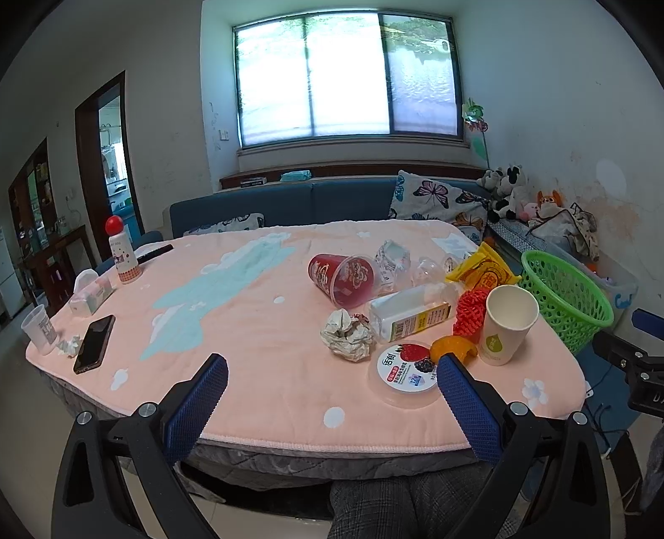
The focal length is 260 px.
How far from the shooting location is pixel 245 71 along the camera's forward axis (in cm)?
177.4

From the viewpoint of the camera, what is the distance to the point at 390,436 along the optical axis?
204 mm

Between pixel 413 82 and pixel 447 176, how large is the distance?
100.6cm

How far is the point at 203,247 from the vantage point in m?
0.724

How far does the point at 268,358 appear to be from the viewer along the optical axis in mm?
312

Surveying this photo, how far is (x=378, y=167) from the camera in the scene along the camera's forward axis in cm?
168.0

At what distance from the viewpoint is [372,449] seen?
7.71 inches

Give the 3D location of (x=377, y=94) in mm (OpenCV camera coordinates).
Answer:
(400, -1536, 1866)

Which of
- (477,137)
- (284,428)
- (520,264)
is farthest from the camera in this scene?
(477,137)

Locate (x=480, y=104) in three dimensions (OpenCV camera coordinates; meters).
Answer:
(1.185, -1.343, 1.498)

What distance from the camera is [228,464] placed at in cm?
21.5

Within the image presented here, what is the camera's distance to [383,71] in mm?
1757

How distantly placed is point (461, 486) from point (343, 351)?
0.274m

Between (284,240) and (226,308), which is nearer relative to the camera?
(226,308)

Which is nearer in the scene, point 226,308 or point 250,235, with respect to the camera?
point 226,308

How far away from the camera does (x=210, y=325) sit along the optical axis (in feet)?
1.250

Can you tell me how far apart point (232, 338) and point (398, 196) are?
1276 millimetres

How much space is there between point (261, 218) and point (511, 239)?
4.783 ft

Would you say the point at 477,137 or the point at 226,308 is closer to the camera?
the point at 226,308

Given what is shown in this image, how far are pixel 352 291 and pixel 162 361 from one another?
1.034 feet

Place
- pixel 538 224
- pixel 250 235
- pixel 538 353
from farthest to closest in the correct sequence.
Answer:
pixel 538 224 > pixel 250 235 > pixel 538 353

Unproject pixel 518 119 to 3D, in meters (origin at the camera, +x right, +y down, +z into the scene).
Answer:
(1.184, -0.979, 1.117)

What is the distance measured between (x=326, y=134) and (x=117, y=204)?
283.9cm
